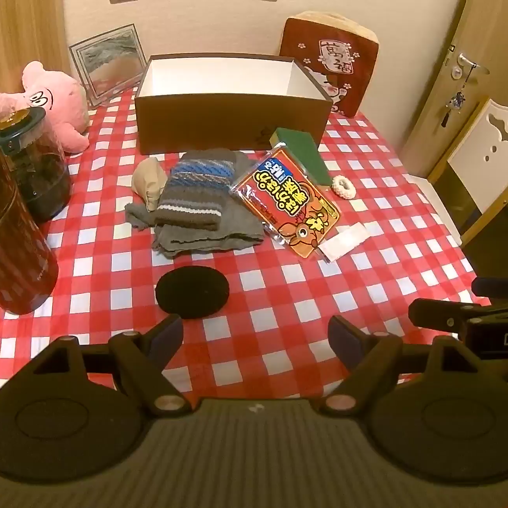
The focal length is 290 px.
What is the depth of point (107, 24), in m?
0.55
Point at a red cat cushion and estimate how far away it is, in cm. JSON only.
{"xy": [329, 58], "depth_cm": 57.0}
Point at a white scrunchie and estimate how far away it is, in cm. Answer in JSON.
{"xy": [344, 186], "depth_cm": 49.9}
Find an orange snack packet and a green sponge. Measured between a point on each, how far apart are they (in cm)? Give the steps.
Orange snack packet: at (287, 203), depth ≈ 40.2 cm
Green sponge: at (299, 150), depth ≈ 44.6 cm
Difference in the image plane ≈ 9.8 cm
Depth difference = 44.6 - 40.2 = 4.4 cm
Straight-line distance = sqrt(difference in the image plane^2 + depth difference^2) = sqrt(9.8^2 + 4.4^2) = 10.7 cm
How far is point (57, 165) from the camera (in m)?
0.35
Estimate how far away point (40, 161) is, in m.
0.31
